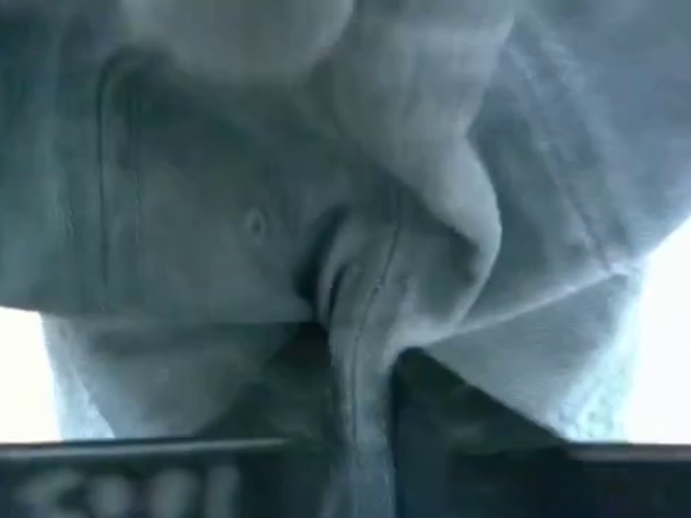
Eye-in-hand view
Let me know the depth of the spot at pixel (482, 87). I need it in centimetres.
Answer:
10.6 centimetres
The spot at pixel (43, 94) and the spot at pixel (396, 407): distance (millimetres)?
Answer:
97 millimetres
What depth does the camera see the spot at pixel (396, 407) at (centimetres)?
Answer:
8.3 centimetres
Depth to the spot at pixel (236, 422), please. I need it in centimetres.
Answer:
6.2 centimetres
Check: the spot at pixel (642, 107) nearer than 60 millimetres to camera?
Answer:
nope
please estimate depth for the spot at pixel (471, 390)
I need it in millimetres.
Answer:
74 millimetres
